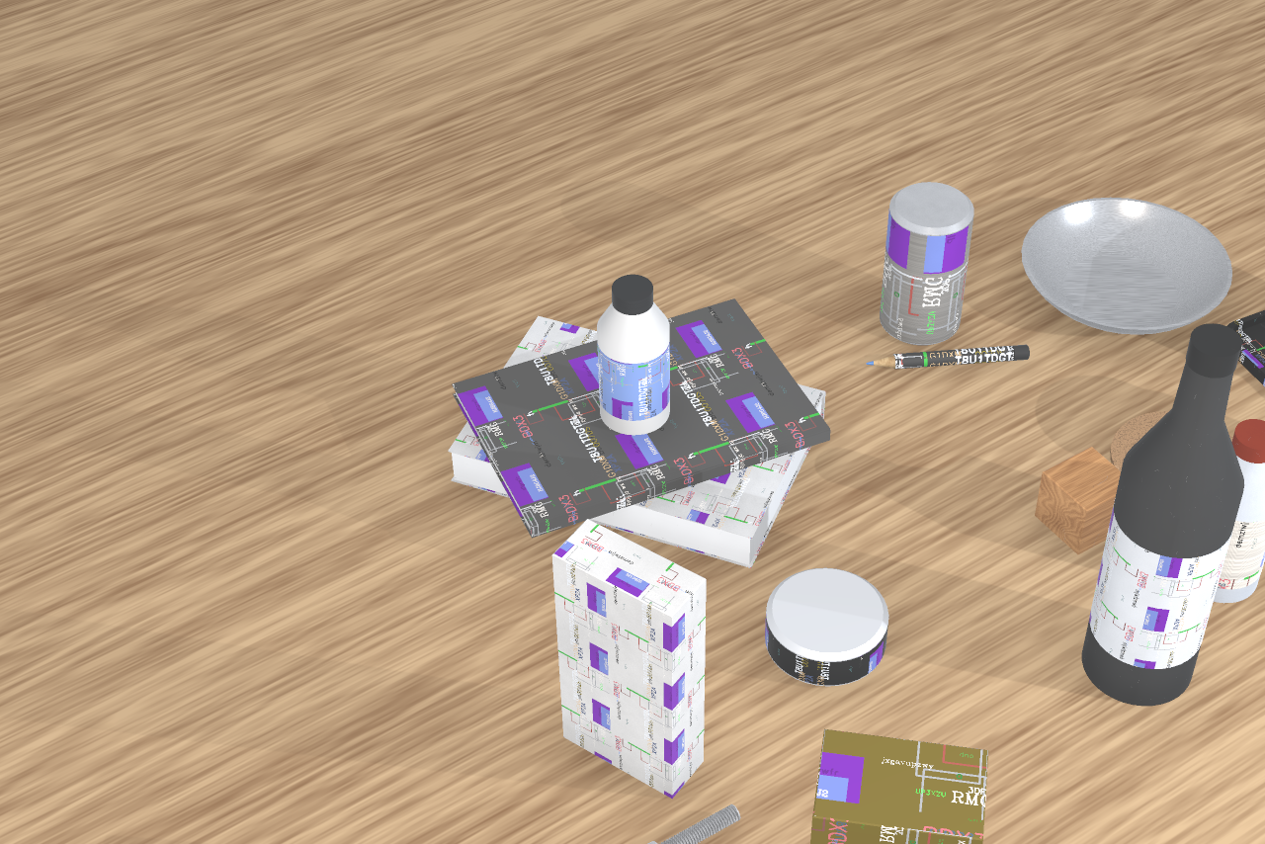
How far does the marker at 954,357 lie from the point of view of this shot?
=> Estimated at 1.64 m.
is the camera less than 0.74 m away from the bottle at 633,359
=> No
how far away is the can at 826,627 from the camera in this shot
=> Roughly 1.40 m from the viewpoint.
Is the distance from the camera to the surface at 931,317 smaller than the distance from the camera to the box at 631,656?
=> No
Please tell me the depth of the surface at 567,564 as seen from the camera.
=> The camera is 1.25 m from the surface at 567,564.
